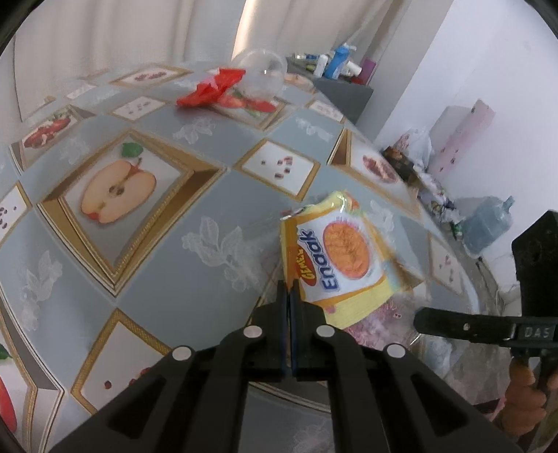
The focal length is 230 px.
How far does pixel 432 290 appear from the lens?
166 millimetres

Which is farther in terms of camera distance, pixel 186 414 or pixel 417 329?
pixel 417 329

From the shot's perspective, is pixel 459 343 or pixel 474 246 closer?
pixel 459 343

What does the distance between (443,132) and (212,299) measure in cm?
175.2

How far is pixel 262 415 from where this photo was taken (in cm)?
8.6

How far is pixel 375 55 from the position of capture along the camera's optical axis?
102.3 centimetres

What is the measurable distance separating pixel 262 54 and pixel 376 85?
1235 millimetres

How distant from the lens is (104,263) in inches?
4.27

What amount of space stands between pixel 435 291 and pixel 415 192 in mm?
1209

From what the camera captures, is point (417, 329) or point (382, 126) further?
point (382, 126)

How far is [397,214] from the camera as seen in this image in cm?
21.6

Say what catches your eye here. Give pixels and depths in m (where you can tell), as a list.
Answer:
- clear plastic cup [264, 74]
- water jug [486, 222]
- yellow snack wrapper [342, 258]: 0.135 m
- table [218, 207]: 0.158 m
- red wrapper [211, 89]: 0.233 m

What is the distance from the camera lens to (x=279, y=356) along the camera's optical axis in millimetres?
67

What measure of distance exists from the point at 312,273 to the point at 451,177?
5.324ft

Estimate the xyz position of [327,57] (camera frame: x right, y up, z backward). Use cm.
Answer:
(19.2, 68.7, -71.0)

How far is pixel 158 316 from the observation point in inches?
4.08

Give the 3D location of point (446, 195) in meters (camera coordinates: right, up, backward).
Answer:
(1.100, 0.217, -1.181)

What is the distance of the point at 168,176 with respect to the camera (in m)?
0.163
